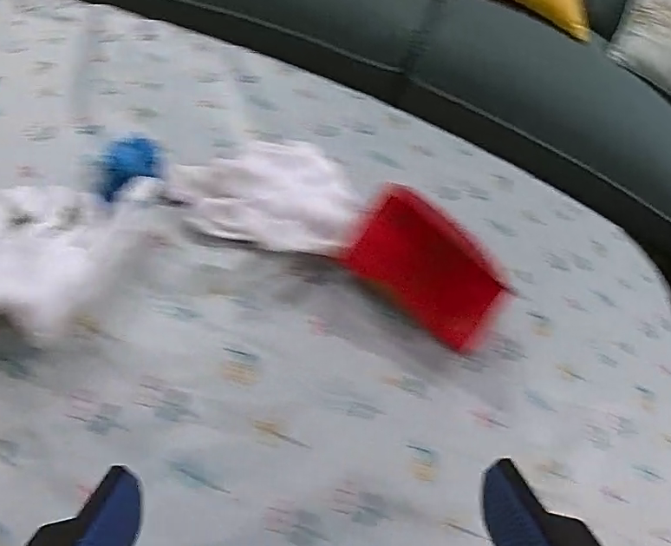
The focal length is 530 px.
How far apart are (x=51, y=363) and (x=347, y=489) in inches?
5.65

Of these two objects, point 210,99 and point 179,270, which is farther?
point 210,99

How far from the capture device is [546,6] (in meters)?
0.845

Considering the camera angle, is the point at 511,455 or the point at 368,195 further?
the point at 368,195

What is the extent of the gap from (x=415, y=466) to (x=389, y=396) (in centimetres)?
3.8

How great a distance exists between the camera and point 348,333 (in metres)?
0.274

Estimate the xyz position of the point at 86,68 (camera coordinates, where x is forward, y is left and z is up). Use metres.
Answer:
(0.346, 0.182, 0.156)

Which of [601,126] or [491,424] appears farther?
[601,126]

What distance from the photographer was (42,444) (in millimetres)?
188

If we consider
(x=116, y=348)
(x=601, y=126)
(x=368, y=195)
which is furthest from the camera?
(x=601, y=126)

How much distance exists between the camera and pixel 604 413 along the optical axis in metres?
0.298

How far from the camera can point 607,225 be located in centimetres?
44.0

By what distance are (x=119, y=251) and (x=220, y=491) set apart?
4.58 inches

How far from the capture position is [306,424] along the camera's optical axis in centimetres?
23.5

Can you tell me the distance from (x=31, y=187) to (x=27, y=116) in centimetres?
8.2

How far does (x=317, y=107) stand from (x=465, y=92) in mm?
455

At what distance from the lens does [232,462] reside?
212 mm

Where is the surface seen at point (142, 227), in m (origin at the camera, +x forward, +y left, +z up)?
(0.273, 0.103, 0.026)

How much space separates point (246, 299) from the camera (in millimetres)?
266

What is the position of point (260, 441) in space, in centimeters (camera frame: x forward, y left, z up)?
(22.2, 3.2, -7.3)

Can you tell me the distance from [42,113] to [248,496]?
0.274 metres

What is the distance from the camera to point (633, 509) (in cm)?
26.0

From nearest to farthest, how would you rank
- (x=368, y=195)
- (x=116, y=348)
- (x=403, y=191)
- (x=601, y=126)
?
(x=116, y=348)
(x=403, y=191)
(x=368, y=195)
(x=601, y=126)
